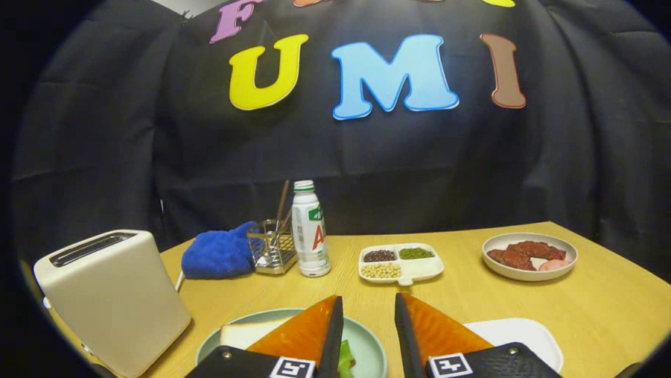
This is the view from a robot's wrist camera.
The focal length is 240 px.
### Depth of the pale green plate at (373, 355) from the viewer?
0.207 metres.

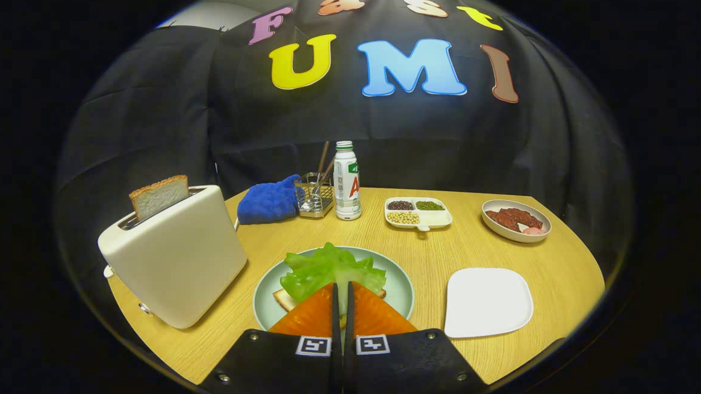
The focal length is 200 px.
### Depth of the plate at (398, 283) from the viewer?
0.247 metres.

